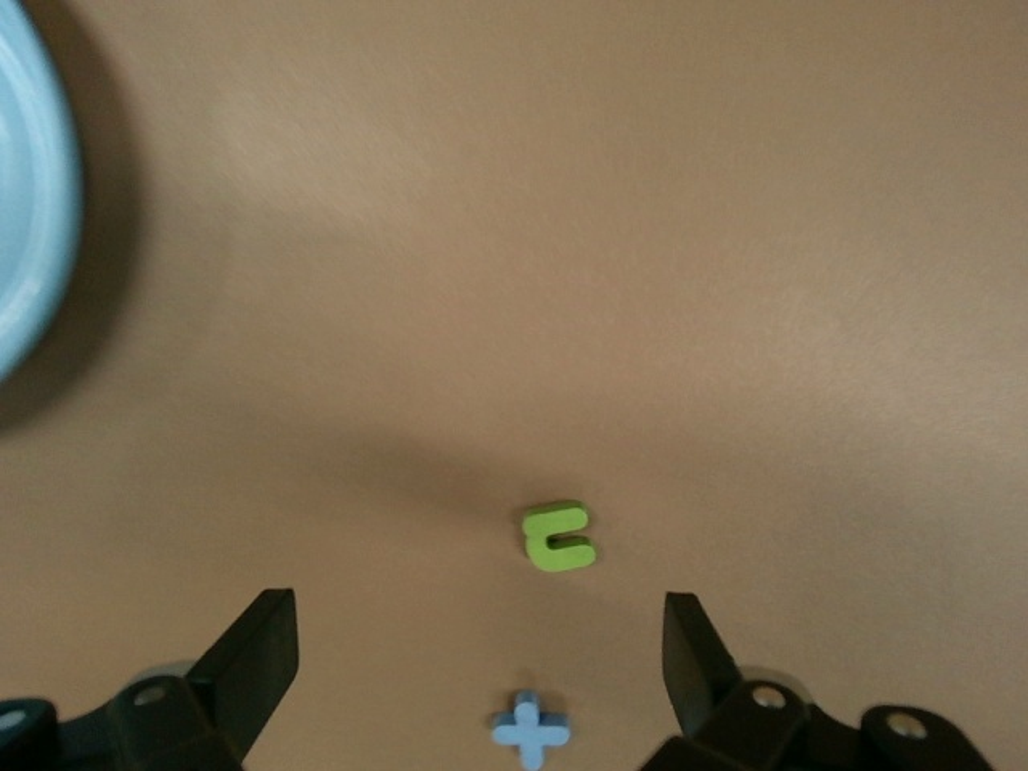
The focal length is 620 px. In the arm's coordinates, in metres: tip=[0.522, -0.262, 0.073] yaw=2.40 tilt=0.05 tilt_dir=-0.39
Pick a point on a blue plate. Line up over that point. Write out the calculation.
Blue plate: at (40, 169)
Spot straight below the gripper: (502, 534)
Gap right in the image: about -0.142 m
Gap up in the image: about 0.133 m
Image right, in the arm's axes = (cos(yaw), sin(yaw)) = (cos(2.40), sin(2.40)) = (-0.737, 0.675)
Image up, in the arm's axes = (-sin(yaw), cos(yaw)) = (-0.675, -0.737)
Move = gap right * image right + gap up * image up = -0.142 * (-0.737, 0.675) + 0.133 * (-0.675, -0.737) = (0.015, -0.194) m
New position = tip + move = (0.522, -0.262) + (0.015, -0.194) = (0.537, -0.456) m
Distance to move = sqrt(0.015^2 + (-0.194)^2) = 0.195 m
Lined up already (within 0.02 m)? 0.195 >= 0.02, so no
